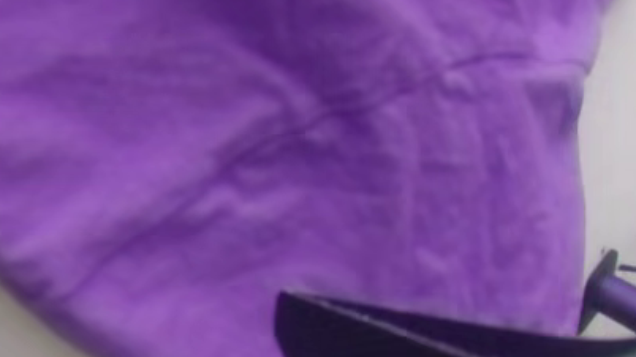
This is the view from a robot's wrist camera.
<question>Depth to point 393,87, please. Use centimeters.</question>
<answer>15.0 centimeters.</answer>
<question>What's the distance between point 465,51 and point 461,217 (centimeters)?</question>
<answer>5.1 centimeters.</answer>
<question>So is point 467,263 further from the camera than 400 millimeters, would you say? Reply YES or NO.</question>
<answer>NO.</answer>
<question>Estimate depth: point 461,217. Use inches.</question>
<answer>6.9 inches.</answer>
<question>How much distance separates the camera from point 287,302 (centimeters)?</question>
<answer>10.5 centimeters.</answer>
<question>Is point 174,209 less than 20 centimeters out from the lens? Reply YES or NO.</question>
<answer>YES.</answer>
